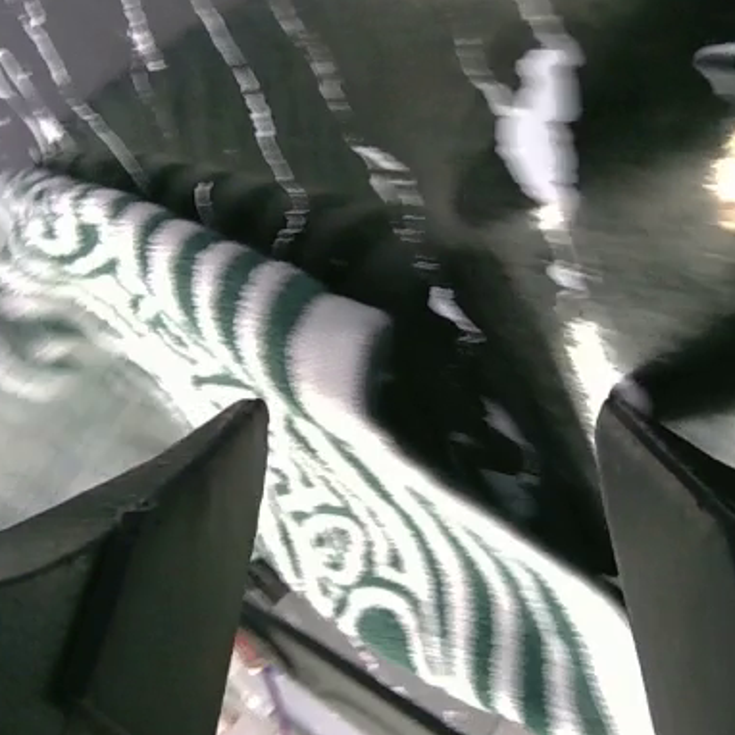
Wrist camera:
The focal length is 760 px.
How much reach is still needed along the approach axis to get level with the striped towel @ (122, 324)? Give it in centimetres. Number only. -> 7.4
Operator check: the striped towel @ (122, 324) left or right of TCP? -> left
